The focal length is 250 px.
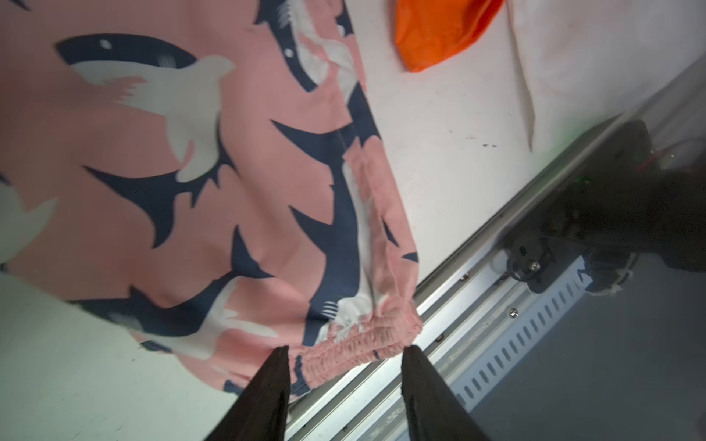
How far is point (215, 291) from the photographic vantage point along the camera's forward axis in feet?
0.557

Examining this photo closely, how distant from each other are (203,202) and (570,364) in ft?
1.335

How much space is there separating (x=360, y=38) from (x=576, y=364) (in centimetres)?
39.5

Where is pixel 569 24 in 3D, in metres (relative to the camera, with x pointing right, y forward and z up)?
(0.197, 0.220, 0.162)

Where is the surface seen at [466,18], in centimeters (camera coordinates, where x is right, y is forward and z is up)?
(9.7, 20.7, 15.7)

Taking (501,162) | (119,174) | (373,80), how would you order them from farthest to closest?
(501,162), (373,80), (119,174)

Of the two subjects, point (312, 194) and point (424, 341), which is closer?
point (312, 194)

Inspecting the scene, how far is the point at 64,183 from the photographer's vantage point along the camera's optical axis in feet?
0.510

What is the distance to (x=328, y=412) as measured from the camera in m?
0.226

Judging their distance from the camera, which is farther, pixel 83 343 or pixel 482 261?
pixel 482 261

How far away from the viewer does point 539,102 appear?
234mm

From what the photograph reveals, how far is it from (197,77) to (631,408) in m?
0.572

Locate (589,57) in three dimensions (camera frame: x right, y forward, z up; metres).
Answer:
(0.215, 0.222, 0.135)

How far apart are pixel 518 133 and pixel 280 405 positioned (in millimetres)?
281

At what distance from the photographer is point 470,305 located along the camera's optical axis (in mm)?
248

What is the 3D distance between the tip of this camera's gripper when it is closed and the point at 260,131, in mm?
144

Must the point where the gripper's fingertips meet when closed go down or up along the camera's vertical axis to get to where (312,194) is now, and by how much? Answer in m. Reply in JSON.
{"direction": "up", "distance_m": 0.066}

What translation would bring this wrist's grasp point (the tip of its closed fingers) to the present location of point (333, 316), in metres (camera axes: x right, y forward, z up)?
(-0.012, 0.085, -0.017)

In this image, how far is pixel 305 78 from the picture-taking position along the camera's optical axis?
17.2 cm

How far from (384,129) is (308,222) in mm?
100

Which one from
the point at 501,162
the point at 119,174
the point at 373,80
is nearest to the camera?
the point at 119,174

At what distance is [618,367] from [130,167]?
0.530 m

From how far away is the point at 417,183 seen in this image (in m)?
0.224

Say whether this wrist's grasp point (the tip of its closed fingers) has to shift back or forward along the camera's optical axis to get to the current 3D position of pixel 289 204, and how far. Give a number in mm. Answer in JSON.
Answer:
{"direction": "forward", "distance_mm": 81}

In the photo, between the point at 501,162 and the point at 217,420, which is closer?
the point at 217,420

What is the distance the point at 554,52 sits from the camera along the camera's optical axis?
0.730ft

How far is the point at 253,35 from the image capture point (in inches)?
6.59
